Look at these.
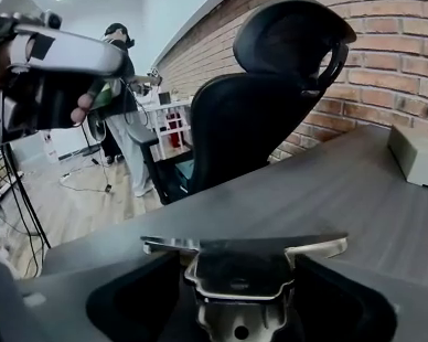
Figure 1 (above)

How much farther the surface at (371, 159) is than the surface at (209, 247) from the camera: 124 mm.
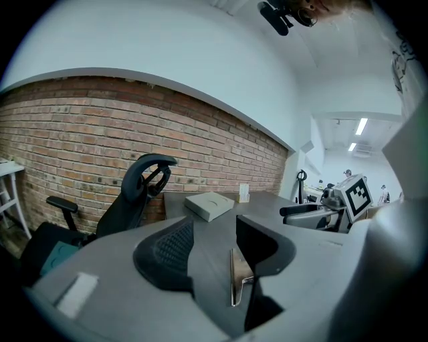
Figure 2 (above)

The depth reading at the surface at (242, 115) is 708 mm.
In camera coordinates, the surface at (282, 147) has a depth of 1331 mm.
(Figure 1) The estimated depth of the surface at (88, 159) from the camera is 2623 mm.
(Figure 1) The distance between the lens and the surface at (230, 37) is 890 mm.
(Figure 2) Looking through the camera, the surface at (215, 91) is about 541 mm away.
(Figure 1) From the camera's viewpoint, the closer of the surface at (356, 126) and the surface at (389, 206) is the surface at (389, 206).
